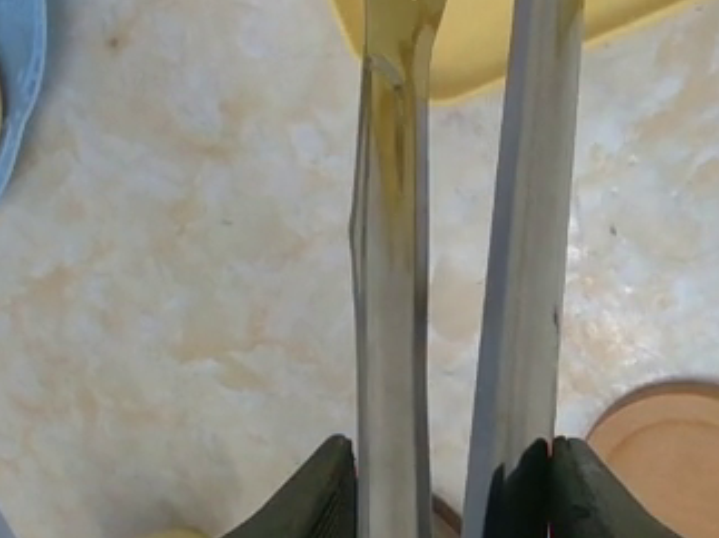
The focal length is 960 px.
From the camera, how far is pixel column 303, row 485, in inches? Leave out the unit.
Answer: 4.8
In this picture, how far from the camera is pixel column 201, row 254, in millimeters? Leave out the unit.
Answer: 409
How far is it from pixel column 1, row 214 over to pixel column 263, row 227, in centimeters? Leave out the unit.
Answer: 15.0
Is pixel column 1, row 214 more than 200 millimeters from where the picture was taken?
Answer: yes
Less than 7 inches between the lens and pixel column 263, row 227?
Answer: no
